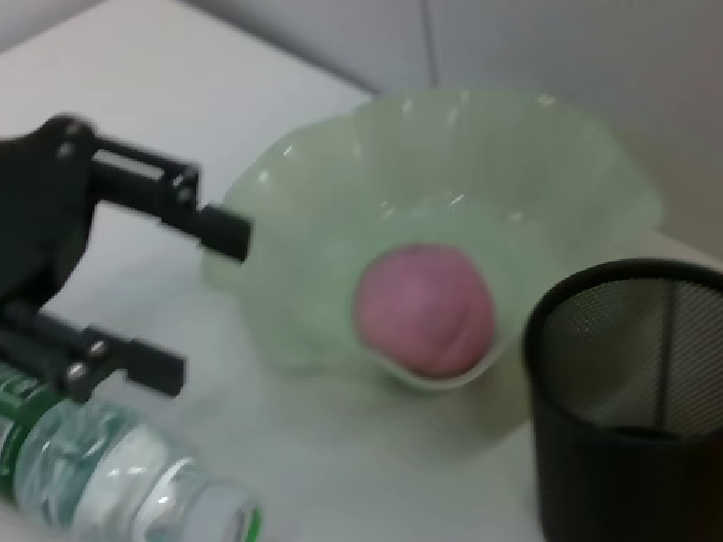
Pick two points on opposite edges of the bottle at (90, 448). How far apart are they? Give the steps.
Actual size ≈ 5.5 cm
Edge pixels: (56, 527), (110, 403)
Size in the image = sqrt((110 - 56)^2 + (527 - 403)^2) = 135 px
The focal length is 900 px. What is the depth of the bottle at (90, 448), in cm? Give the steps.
Depth = focal length * actual size / size in the image = 900 * 5.5 / 135 = 36.7 cm
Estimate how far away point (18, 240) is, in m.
0.318
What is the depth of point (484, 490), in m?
0.385
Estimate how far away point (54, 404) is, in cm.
38.3
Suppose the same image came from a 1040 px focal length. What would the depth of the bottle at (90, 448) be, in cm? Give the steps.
Depth = focal length * actual size / size in the image = 1040 * 5.5 / 135 = 42.4 cm
